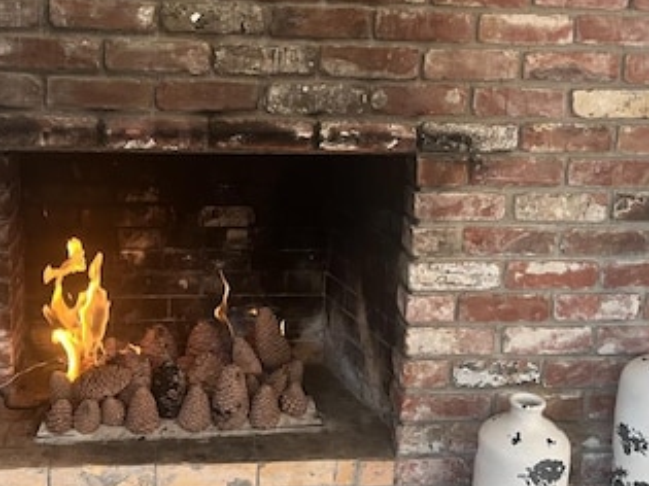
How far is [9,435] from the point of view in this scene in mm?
2191

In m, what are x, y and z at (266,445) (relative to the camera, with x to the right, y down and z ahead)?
(-0.13, 0.46, 2.20)

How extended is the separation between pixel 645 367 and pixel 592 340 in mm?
175

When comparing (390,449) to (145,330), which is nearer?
(390,449)

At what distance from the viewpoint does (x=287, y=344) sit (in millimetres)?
2552

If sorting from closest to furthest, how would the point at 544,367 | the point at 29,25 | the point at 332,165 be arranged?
the point at 29,25, the point at 544,367, the point at 332,165

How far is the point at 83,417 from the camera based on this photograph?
219 cm

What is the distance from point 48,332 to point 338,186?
889mm

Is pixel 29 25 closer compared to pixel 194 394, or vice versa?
pixel 29 25

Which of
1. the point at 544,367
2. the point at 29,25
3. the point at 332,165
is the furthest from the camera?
the point at 332,165

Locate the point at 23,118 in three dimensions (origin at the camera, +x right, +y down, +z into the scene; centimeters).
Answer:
(-59, -25, 182)

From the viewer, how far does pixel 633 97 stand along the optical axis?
6.59 feet

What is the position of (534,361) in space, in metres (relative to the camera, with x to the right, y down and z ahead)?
(0.47, 0.26, 2.15)

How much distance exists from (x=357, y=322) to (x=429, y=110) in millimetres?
723

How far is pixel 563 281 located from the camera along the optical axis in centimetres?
211

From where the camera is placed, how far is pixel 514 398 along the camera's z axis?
1993 millimetres

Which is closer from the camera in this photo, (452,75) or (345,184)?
(452,75)

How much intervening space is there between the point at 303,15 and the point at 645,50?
0.75 meters

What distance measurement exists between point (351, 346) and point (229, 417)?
16.1 inches

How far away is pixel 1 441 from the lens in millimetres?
2162

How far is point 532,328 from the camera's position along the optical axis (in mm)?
2127

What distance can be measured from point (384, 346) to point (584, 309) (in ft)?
1.55

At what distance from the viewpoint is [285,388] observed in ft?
7.75
